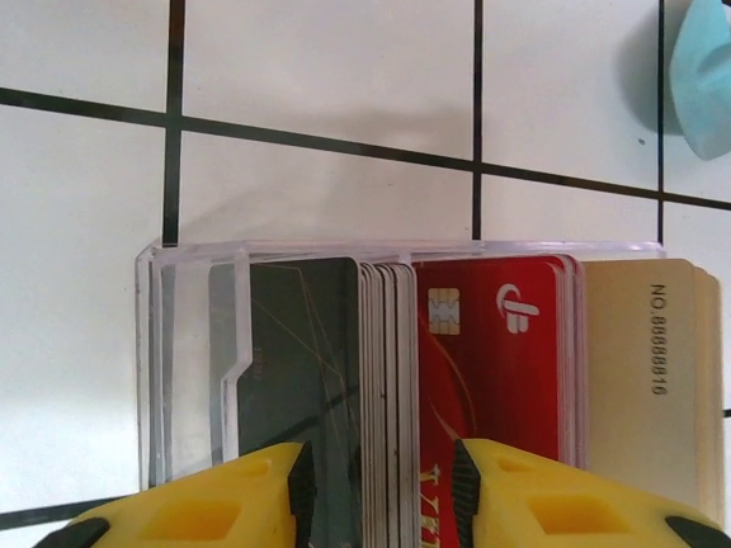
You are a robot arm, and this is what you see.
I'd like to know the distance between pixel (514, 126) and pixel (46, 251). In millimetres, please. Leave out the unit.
154
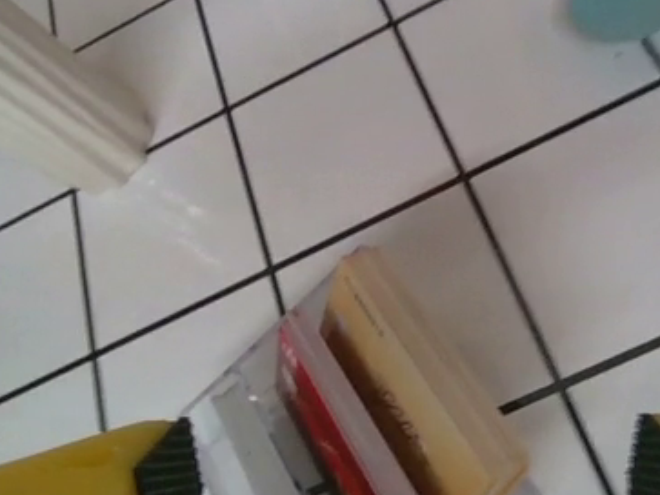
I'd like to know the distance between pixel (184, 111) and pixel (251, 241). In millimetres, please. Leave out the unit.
95
